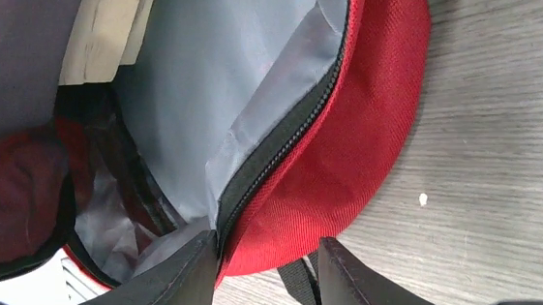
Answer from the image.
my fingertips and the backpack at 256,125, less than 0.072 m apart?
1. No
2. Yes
2
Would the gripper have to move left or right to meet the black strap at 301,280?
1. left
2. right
2
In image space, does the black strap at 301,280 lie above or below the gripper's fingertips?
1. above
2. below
2
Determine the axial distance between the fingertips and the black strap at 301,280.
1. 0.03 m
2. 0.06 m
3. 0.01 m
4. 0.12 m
1
